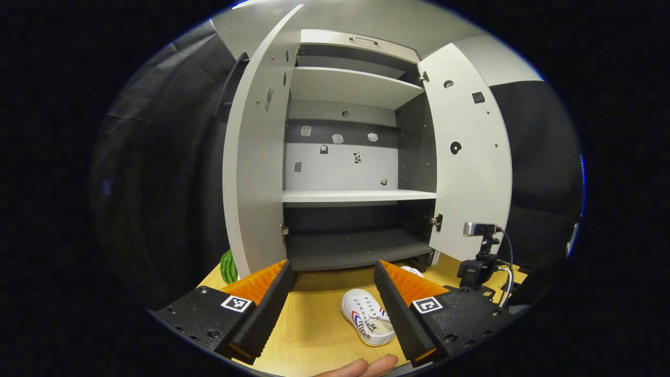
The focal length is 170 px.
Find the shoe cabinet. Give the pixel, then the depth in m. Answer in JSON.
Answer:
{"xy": [356, 248], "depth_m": 0.477}

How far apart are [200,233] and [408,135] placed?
0.97 meters

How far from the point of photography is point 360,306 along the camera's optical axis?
0.927ft

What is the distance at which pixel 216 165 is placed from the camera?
0.62 metres

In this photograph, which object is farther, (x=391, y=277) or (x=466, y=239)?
(x=466, y=239)

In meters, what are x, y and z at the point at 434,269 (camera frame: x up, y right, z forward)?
(-0.324, 0.361, 0.462)

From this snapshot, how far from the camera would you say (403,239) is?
0.52m

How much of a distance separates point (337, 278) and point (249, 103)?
55.2cm

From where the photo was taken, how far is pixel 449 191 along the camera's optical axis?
1.289ft

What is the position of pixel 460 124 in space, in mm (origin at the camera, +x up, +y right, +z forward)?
(205, 345, 329)

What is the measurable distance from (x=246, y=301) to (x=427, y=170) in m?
0.58

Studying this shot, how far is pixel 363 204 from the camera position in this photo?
25.81 inches

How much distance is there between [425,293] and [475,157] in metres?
0.40

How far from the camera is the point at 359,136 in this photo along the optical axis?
633 millimetres

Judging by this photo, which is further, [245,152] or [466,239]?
[466,239]

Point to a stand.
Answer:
(477, 270)

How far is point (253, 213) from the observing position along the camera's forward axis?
162 mm

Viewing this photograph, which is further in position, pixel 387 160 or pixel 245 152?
pixel 387 160

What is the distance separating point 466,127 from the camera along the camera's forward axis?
0.31 meters
